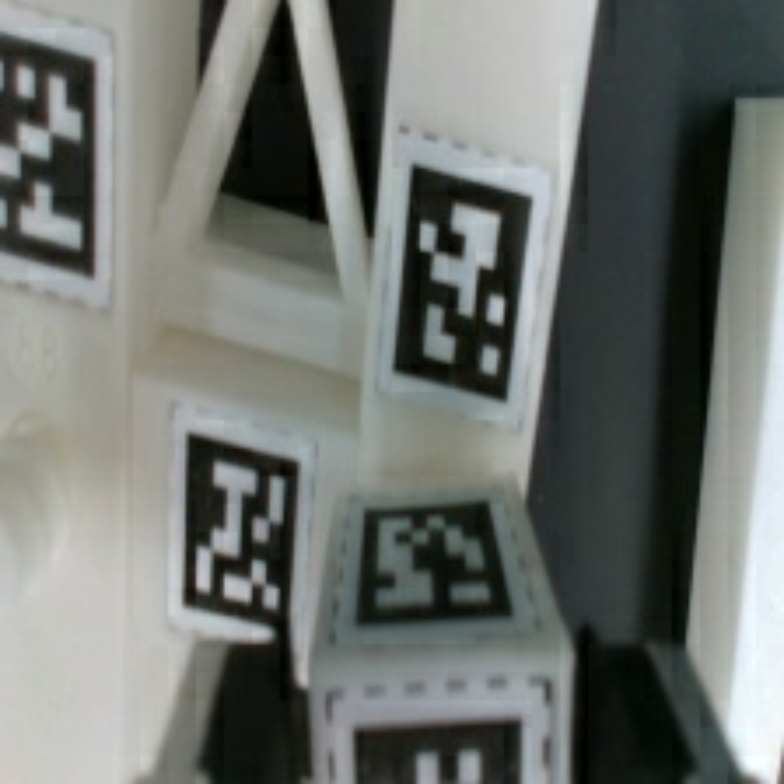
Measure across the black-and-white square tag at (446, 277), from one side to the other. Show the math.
Actual size ~ 2.4 cm
Opposite edges: (389, 270), (534, 290)
Size in pixels = sqrt((534 - 389)**2 + (290 - 270)**2) = 146 px
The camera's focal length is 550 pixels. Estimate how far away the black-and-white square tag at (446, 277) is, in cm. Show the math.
Depth = focal length * actual size / size in pixels = 550 * 2.4 / 146 = 9.0 cm
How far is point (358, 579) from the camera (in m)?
0.069
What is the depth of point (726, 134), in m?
0.180
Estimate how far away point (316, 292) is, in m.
0.101
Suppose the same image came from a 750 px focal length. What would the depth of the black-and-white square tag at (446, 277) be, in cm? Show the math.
Depth = focal length * actual size / size in pixels = 750 * 2.4 / 146 = 12.3 cm
